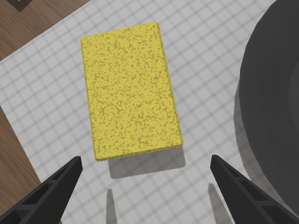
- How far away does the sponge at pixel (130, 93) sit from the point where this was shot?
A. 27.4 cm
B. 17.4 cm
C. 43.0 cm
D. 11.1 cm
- D. 11.1 cm
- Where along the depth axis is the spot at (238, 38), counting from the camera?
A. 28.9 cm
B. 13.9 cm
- B. 13.9 cm
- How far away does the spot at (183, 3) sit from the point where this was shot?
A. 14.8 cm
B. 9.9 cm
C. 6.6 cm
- A. 14.8 cm
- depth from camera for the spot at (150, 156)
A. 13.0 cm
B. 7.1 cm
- A. 13.0 cm
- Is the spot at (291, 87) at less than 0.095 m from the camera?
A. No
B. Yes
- A. No
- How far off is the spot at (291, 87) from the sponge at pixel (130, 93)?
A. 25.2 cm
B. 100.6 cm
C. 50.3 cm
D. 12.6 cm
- D. 12.6 cm
